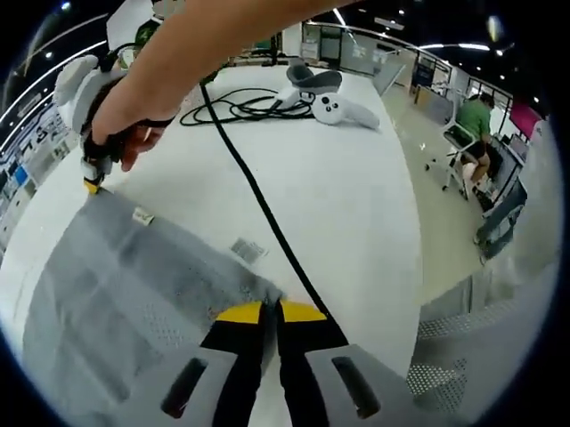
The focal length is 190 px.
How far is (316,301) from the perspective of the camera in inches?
5.01

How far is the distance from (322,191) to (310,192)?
1.4 centimetres

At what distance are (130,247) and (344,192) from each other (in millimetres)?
239

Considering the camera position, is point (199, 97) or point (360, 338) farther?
point (199, 97)

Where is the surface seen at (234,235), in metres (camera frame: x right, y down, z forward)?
(-0.040, 0.016, 0.164)

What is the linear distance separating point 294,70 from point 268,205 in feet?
1.670

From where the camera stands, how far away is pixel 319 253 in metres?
0.153

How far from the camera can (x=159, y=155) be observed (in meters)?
0.260

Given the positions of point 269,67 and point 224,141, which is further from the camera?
point 269,67

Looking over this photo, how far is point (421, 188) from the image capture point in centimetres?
150.8

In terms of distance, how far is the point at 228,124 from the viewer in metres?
0.315

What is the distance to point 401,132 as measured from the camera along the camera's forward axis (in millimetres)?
2269

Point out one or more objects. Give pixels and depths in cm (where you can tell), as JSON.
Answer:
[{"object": "black cable", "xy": [258, 196]}, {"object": "white table", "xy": [357, 205], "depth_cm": 18.8}, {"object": "grey towel", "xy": [134, 294], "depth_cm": 12.0}]

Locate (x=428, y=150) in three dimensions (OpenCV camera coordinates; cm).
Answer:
(218.3, -96.4, 199.0)

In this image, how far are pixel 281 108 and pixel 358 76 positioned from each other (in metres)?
1.114

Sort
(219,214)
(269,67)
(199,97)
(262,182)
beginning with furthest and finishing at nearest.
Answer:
(269,67)
(199,97)
(262,182)
(219,214)

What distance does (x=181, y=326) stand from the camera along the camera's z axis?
11.0 centimetres

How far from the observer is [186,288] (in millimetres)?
130
